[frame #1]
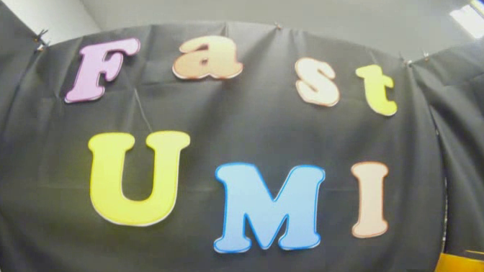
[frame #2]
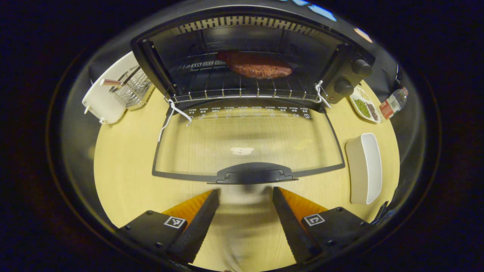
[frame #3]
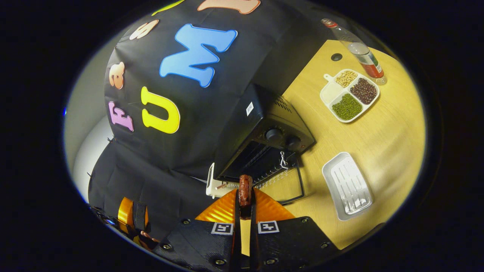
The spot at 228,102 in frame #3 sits 0.53 metres from the camera.
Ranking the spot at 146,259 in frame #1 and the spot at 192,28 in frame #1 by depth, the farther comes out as the spot at 192,28 in frame #1.
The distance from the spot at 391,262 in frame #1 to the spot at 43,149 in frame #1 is 1.50 metres.
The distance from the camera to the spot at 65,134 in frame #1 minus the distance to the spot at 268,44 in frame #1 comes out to -0.19 metres.
